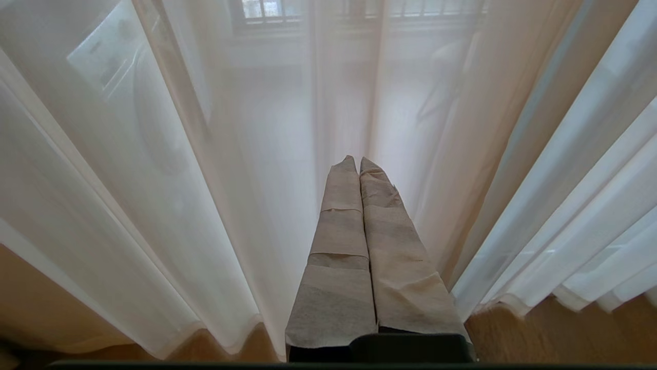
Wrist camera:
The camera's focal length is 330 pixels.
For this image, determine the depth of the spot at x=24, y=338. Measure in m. 1.012
